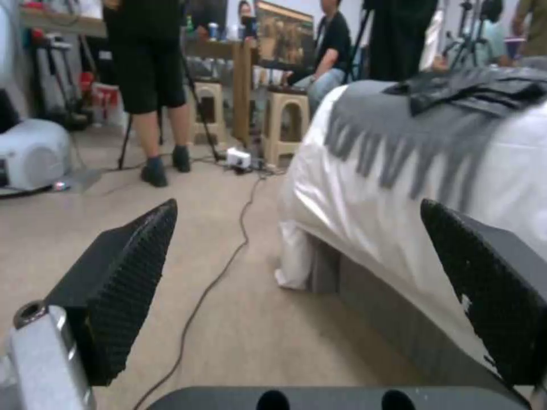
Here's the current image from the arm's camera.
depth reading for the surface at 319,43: 270.3cm
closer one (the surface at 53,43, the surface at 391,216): The surface at 391,216
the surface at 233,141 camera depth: 267.5cm
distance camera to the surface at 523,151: 40.7cm
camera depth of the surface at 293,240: 95.2cm
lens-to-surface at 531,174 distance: 39.6cm
